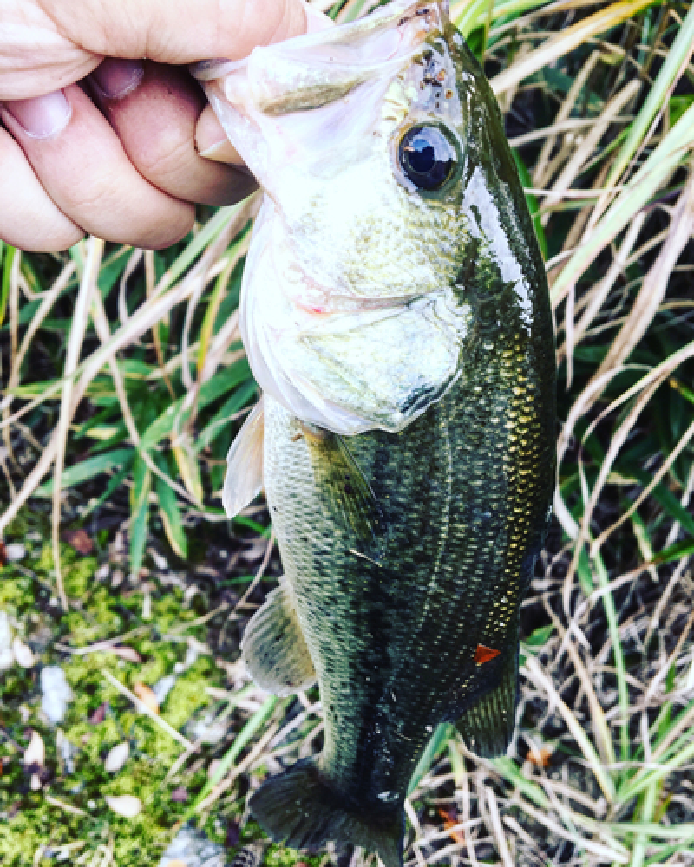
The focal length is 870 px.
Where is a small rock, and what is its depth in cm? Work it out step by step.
Position in the image: (54, 694)
Endpoints: (52, 666), (56, 723)
Apparent span = √((56 - 52)² + (723 - 666)²) = 57 px
True span ≈ 2.3 cm
Depth = focal length × true span / apparent span = 870 × 2.3 / 57 = 35.1 cm
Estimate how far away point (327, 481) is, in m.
0.209
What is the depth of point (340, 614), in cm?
22.4
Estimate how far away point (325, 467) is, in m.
0.208
